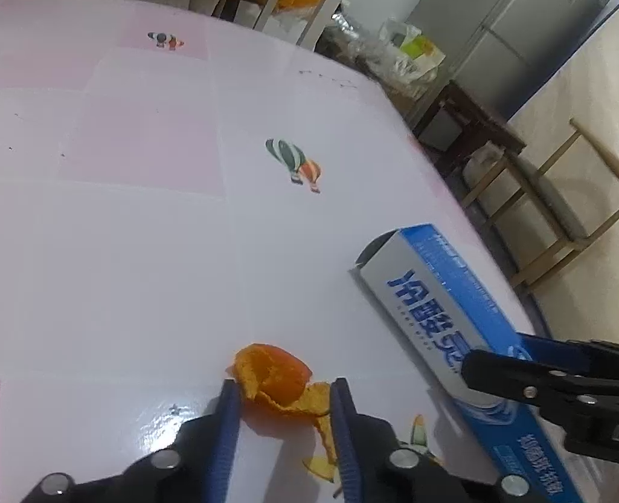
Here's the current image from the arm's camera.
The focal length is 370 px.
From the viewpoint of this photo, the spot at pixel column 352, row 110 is 36.7 cm away.
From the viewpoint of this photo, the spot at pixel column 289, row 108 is 30.2 cm away.
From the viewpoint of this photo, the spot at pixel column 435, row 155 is 181.9 cm away.
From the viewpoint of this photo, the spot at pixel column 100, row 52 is 24.6 cm away.
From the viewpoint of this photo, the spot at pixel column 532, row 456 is 13.7 cm away.
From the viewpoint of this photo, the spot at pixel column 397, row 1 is 173.8 cm away.
